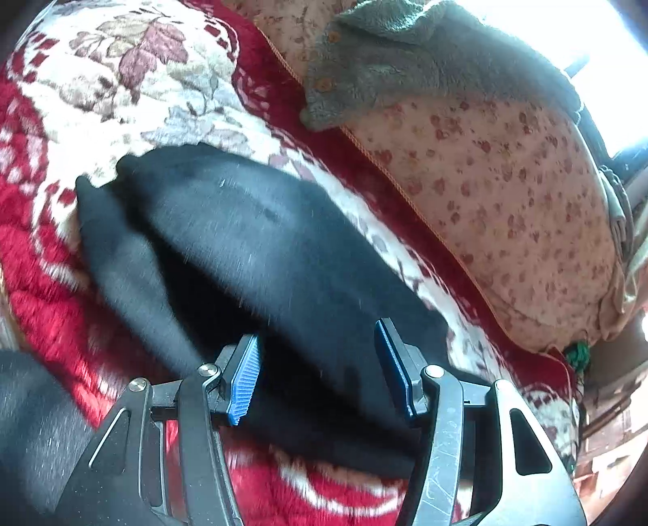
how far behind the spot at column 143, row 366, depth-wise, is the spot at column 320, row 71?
24.5 centimetres
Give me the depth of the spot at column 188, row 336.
10.0 centimetres
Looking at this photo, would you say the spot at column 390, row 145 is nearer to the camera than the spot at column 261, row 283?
nope
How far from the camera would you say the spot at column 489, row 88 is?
31.5 centimetres
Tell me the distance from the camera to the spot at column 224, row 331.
10.9 centimetres
